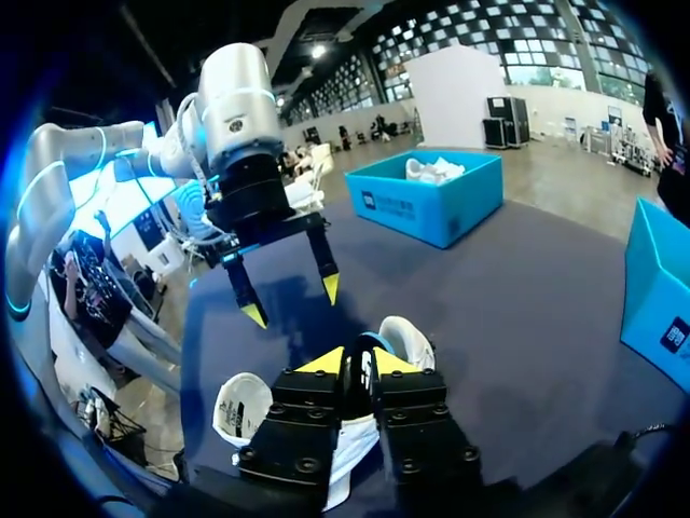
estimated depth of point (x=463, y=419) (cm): 20
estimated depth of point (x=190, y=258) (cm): 326
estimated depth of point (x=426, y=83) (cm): 429
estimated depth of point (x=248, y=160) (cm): 20
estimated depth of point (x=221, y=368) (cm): 34
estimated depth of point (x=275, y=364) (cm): 33
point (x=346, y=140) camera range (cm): 632
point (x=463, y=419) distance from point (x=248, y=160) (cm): 37
